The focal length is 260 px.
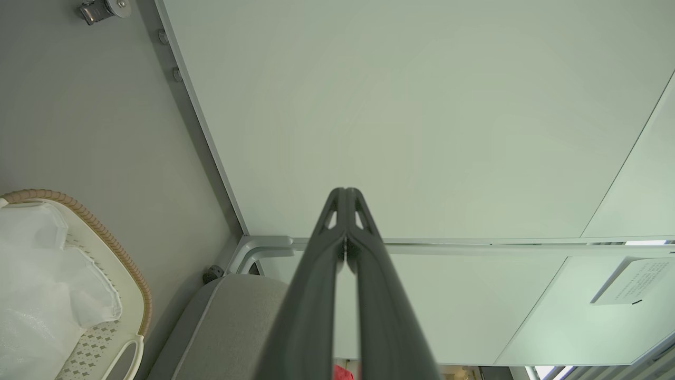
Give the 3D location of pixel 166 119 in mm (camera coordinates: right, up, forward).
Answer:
(-439, 158, 647)

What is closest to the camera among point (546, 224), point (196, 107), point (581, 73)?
point (581, 73)

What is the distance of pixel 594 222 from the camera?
2.477ft

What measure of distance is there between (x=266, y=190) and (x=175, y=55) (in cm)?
42.0

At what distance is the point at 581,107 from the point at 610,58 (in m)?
0.108

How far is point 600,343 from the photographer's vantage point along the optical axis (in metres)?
1.184

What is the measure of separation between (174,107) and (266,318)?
589 millimetres

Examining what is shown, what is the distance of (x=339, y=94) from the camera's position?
2.019 feet

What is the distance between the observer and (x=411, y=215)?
0.819m

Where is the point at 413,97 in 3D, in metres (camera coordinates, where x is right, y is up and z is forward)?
(0.174, 0.196, 0.602)

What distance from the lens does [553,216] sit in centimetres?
76.8

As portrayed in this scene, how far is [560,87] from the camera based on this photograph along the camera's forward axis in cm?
55.0

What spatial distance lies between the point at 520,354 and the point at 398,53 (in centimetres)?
160.9

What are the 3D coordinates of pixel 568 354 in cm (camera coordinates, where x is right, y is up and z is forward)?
(118.2, -89.5, 126.4)

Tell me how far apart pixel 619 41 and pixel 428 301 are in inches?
39.39

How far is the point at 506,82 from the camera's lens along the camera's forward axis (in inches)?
21.93

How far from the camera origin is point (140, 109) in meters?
0.568

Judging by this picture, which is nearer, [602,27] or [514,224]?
[602,27]

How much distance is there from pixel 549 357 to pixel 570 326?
34.2 centimetres

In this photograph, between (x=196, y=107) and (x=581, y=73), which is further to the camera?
(x=196, y=107)

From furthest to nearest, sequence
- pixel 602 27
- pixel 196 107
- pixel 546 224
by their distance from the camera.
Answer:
pixel 546 224
pixel 196 107
pixel 602 27

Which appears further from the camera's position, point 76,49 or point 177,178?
point 177,178

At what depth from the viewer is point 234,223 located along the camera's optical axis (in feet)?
3.235
